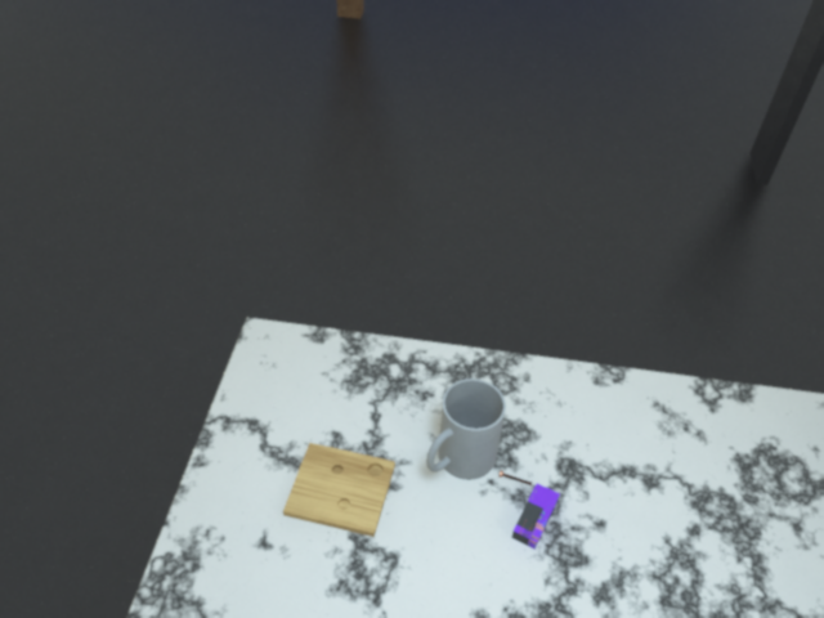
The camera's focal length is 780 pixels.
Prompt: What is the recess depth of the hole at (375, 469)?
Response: 8 mm

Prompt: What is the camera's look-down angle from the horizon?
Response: 48°

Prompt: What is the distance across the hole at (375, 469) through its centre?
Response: 20 mm

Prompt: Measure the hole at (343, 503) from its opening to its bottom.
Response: 6 mm

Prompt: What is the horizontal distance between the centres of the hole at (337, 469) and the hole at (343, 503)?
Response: 50 mm

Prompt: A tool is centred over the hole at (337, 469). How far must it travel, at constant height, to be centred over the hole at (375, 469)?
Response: 49 mm

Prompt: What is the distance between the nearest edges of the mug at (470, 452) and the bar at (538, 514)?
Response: 61 mm

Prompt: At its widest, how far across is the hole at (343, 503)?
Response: 16 mm

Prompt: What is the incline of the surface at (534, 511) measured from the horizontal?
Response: 0°

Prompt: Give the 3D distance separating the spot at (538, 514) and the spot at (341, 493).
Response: 245 mm

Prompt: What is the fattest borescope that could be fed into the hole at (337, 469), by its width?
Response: 15 mm

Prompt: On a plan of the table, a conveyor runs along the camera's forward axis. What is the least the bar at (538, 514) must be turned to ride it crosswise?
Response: 61°

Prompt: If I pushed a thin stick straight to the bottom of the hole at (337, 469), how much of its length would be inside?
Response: 7 mm

